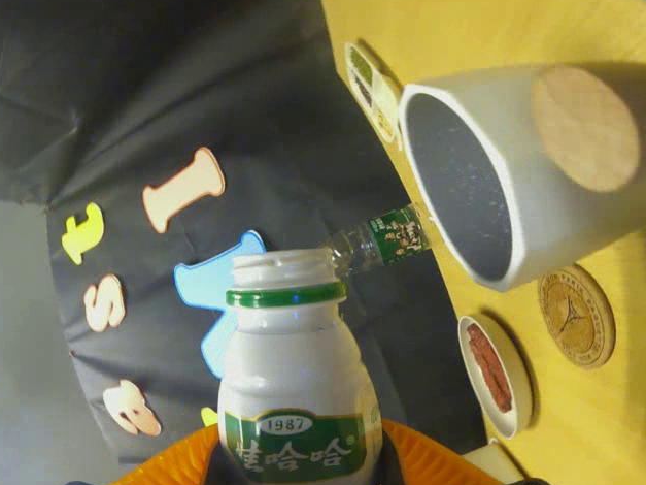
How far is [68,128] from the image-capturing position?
79.2 centimetres

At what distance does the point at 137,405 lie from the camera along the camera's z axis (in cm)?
87.2

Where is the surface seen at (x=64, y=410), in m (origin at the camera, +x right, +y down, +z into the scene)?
(-1.101, 0.763, 0.940)

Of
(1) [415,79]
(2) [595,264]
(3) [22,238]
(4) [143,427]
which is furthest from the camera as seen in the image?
(3) [22,238]

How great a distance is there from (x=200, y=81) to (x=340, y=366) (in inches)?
38.42

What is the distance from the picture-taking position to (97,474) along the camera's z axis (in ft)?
2.90

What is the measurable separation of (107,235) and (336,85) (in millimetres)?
903

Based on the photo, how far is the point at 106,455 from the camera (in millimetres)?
964

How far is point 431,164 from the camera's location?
122 millimetres

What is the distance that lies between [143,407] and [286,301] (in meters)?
1.13

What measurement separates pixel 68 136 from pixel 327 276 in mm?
1173

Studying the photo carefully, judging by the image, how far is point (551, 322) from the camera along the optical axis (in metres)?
0.19

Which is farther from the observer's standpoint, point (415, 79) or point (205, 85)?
point (205, 85)

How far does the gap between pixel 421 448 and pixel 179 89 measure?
3.377 ft

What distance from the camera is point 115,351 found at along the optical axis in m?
0.93

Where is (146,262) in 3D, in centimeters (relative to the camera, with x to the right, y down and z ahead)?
(-53.1, 5.5, 92.5)

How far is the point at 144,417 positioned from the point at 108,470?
60.6cm

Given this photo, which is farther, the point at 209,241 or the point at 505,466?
the point at 209,241

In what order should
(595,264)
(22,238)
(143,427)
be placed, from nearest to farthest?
(595,264) < (143,427) < (22,238)

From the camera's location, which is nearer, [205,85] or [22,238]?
[205,85]

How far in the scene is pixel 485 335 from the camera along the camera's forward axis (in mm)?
288

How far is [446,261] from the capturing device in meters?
0.47

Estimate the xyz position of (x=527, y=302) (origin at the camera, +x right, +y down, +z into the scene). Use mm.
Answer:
(169, 51, 239)
